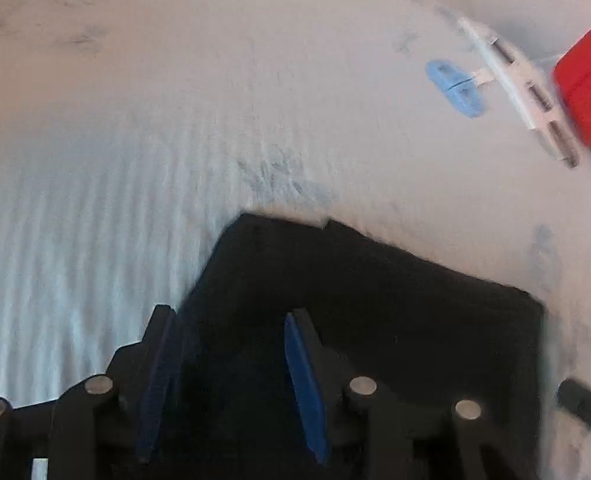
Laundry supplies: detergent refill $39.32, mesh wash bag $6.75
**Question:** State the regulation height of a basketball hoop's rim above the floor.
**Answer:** A regulation basketball rim is 10 feet (about 3.05 metres) above the floor.

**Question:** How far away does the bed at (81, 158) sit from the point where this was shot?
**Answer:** 147 millimeters.

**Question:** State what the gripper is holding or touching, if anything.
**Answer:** Its fingers are at the black cloth, but it isn't clear whether they have gripped it.

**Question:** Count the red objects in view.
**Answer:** One

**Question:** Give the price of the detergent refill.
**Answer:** The detergent refill costs $39.32.

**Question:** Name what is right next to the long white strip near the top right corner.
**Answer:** A blue oval piece

